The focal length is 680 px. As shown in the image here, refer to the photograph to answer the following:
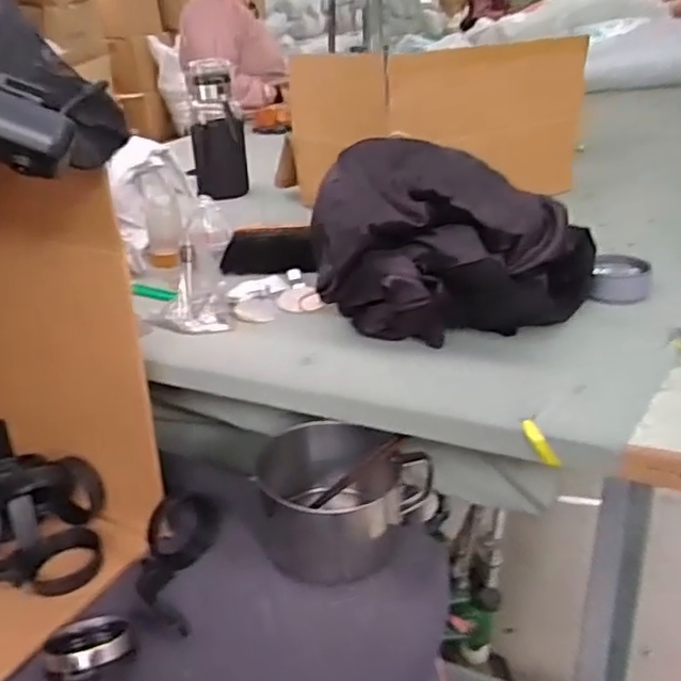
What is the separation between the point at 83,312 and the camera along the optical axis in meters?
0.61

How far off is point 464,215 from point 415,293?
3.08 inches

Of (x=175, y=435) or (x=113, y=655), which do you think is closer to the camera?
(x=113, y=655)

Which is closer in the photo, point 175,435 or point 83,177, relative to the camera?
point 83,177

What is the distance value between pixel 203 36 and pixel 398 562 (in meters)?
1.91

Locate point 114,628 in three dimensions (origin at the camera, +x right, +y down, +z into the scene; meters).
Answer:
(-0.187, 0.236, 0.561)

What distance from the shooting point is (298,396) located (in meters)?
0.58

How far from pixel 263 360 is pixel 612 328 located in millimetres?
418

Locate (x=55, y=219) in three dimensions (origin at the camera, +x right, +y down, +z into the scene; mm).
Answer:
(-245, -105, 572)

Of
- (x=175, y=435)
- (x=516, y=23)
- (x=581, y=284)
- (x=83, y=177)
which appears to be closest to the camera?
(x=83, y=177)

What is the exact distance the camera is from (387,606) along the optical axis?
2.034ft

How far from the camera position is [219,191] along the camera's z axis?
113.9cm

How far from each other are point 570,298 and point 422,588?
307mm

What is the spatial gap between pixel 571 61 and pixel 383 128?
300 mm

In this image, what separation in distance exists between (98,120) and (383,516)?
421 mm

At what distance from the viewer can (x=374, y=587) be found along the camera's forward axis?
63.1 cm

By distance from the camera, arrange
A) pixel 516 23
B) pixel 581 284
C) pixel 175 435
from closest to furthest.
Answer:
pixel 581 284 → pixel 175 435 → pixel 516 23

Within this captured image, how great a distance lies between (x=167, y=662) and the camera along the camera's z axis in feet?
1.80

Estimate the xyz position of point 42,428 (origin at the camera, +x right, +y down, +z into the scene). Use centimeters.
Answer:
(-31.7, 9.3, 71.2)

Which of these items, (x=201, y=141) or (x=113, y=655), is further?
(x=201, y=141)

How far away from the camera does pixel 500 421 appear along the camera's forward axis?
51.5 centimetres

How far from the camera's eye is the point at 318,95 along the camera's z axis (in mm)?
936

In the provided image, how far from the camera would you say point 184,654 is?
1.820 ft
